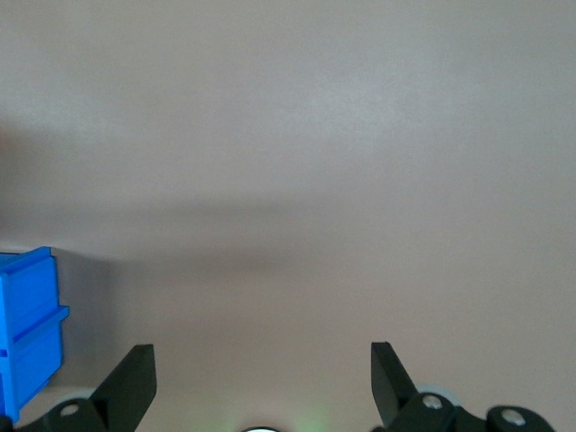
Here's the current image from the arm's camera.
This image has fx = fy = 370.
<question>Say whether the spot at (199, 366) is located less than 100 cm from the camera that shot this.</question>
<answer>yep</answer>
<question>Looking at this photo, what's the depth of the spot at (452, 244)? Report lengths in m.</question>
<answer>0.645 m from the camera.</answer>
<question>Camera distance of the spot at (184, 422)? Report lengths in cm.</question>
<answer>The spot at (184, 422) sits about 73.3 cm away.</answer>
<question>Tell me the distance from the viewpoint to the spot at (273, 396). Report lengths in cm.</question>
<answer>71.4 cm.</answer>
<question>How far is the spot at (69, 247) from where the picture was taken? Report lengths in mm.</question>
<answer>675 mm or so.</answer>
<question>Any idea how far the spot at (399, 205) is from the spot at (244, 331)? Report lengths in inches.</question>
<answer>Approximately 14.4 in.</answer>
